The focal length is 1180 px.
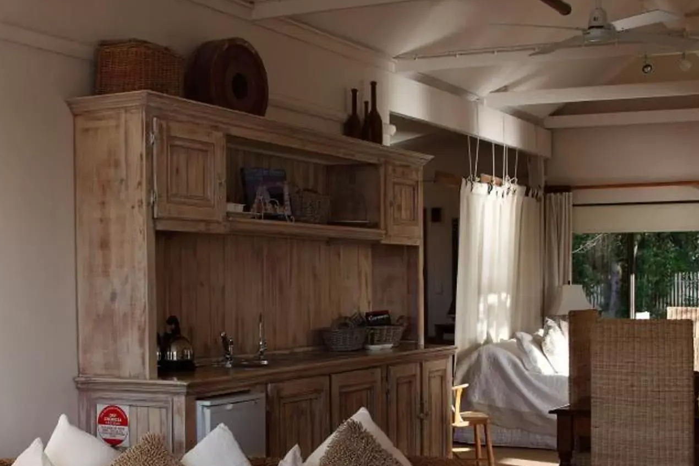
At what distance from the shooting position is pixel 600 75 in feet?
34.3

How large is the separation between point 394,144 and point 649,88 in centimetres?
225

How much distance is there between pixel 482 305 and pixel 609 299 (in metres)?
2.69

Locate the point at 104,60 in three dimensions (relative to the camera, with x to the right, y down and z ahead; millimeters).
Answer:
(-1048, -730, 5074)

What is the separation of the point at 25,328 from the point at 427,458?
1780mm

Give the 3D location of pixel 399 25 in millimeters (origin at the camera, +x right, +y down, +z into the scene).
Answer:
(302, -1273, 7435)

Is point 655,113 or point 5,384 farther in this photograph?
point 655,113

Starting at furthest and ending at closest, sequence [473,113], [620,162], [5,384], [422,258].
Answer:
[620,162] > [473,113] > [422,258] > [5,384]

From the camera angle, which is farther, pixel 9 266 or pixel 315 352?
pixel 315 352

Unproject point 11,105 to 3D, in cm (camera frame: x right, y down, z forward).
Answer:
(-135, -51, 472)

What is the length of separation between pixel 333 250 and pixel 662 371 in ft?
8.50

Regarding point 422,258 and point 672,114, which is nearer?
point 422,258

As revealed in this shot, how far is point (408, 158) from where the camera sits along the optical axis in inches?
284

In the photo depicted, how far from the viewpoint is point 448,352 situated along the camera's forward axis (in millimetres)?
7303

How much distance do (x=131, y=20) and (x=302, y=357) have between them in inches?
79.3

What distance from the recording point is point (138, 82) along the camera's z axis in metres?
5.00

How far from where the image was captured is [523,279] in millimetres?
10647

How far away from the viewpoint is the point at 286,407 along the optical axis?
18.0 ft

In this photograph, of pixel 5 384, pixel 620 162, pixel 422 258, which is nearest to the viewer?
pixel 5 384

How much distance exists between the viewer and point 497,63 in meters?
7.31

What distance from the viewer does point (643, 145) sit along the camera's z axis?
11412 millimetres

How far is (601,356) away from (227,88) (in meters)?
2.13

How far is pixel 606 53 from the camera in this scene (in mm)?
8731
